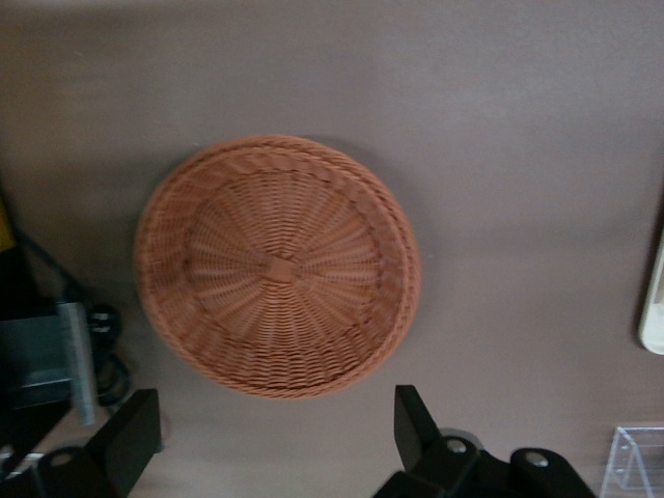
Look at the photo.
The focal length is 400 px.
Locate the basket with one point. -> [277, 266]
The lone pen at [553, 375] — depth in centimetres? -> lone pen not found
